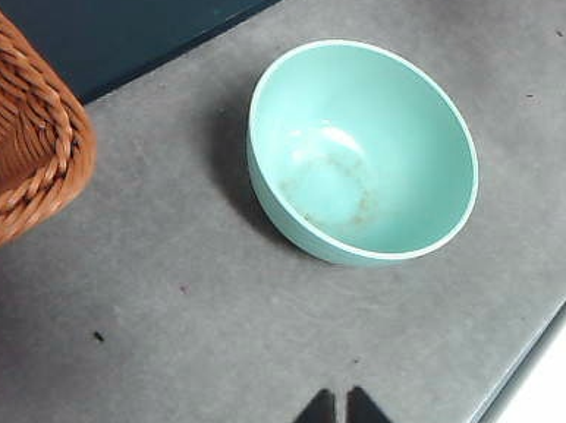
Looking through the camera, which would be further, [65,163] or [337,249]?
[337,249]

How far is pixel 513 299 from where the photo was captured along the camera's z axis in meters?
0.38

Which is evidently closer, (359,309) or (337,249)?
(337,249)

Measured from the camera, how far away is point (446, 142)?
36.2cm

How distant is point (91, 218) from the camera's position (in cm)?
32.5

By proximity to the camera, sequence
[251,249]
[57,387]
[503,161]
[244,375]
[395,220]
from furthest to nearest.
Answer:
[503,161] > [395,220] > [251,249] > [244,375] > [57,387]

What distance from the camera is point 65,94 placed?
28.1cm

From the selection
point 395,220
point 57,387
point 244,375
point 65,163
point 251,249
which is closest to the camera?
point 65,163

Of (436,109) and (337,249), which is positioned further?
(436,109)

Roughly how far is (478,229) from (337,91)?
11.9 cm

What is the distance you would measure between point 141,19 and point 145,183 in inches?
3.85

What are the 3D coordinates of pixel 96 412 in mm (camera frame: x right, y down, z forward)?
(-79, 86, 288)

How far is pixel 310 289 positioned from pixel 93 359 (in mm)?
109

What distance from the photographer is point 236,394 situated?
12.13 inches

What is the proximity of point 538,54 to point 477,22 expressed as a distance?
0.05 metres

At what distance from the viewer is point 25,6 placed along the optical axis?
35.9cm

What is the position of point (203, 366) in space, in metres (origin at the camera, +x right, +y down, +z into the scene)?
(-0.037, 0.072, 0.309)

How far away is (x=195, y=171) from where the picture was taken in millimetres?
352

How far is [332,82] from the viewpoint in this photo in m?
0.36

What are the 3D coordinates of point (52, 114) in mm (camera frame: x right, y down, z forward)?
(-90, -38, 276)

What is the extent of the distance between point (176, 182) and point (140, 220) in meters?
0.03

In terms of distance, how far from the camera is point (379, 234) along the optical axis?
359 mm

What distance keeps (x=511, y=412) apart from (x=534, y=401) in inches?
0.69
